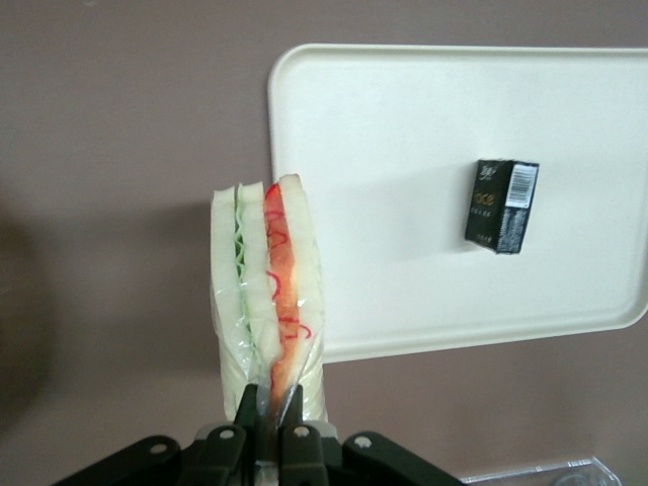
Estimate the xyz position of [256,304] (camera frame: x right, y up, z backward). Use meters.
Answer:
(-0.031, -0.025, -0.176)

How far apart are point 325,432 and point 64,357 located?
304 millimetres

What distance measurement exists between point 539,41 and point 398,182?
17.1 centimetres

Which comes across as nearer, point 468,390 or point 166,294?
point 166,294

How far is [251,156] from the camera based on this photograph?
320 millimetres

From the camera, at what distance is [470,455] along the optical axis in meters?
0.42

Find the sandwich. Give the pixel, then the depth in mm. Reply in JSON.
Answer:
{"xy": [268, 294], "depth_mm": 177}

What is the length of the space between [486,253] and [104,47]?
0.36m

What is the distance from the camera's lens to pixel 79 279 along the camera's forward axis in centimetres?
31.9

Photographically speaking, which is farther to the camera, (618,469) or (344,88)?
(618,469)

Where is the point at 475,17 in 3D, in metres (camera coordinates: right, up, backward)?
(0.123, 0.191, -0.324)

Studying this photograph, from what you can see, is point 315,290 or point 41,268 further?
point 41,268

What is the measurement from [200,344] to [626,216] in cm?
42.9

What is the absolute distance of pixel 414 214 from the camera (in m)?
0.35

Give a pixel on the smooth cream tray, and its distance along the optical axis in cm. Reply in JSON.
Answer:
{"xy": [425, 193], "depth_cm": 35.0}

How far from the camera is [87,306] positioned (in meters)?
0.32

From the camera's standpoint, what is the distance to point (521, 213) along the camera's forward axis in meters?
0.30

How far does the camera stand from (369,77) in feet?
1.05

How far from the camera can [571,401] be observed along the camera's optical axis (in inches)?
17.00
